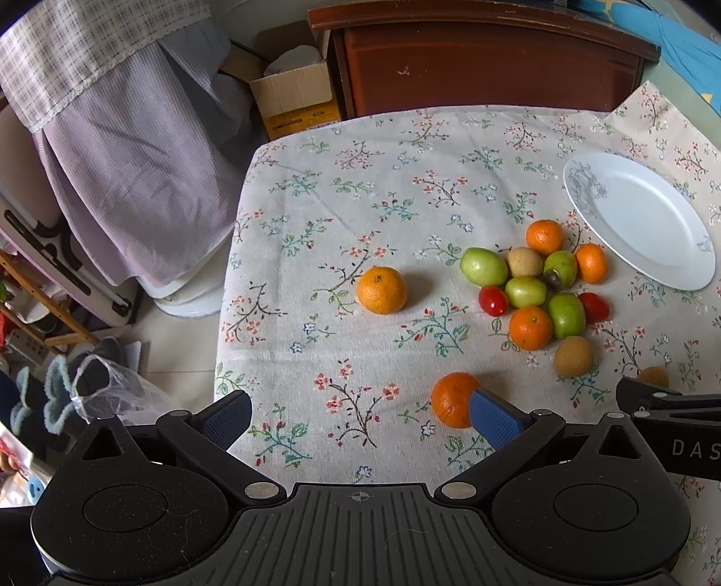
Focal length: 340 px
Before I do anything, I need to know how wide the orange near (381, 290) is. [millimetres] Approx. 34 millimeters
Which is the closer of the two, the white round plate or the cardboard box? The white round plate
